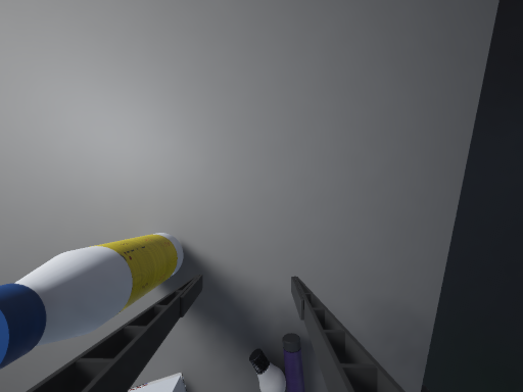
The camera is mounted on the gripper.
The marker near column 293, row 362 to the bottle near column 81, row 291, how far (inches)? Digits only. 7.1
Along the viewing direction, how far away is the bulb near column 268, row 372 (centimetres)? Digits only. 19.1
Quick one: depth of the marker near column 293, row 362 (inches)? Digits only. 7.6
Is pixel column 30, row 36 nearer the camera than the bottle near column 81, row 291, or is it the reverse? bottle near column 81, row 291
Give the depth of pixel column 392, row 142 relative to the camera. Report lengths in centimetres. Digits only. 22.4
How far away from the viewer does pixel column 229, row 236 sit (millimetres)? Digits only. 218
